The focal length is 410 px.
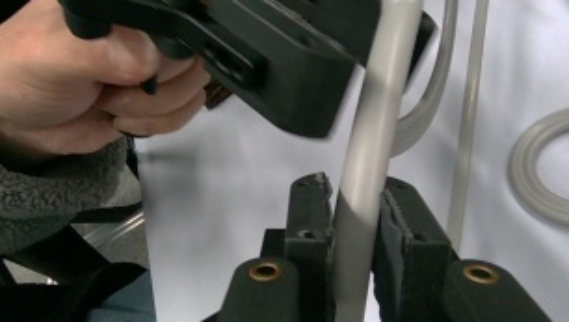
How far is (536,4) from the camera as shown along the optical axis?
249mm

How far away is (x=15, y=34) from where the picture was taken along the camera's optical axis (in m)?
0.160

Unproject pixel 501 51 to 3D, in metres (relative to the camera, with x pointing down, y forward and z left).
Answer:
(-0.067, 0.241, -0.132)

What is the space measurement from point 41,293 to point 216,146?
0.255m

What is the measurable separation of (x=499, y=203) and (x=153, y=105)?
0.167m

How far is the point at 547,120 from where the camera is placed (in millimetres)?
193

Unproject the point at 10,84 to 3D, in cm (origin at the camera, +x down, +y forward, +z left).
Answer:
(-3.0, 16.4, 10.6)

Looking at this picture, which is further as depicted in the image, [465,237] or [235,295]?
[465,237]

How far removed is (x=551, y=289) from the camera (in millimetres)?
156

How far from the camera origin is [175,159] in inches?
13.09

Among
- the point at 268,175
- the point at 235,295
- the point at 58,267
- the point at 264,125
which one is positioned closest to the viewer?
the point at 235,295

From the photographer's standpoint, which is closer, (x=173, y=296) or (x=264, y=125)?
(x=173, y=296)

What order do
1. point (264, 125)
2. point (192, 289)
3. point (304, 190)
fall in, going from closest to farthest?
1. point (304, 190)
2. point (192, 289)
3. point (264, 125)

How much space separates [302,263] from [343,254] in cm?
1.7

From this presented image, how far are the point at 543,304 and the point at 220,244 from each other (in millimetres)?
178

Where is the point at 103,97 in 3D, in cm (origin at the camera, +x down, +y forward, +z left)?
(-2.7, 18.2, 7.9)

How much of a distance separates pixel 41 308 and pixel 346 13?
0.406 meters

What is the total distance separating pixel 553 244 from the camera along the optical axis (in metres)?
0.165

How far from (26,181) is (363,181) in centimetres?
19.5

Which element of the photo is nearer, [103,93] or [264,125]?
[103,93]

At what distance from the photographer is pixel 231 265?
24.3cm

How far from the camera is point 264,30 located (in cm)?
9.2

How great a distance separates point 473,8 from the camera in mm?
273
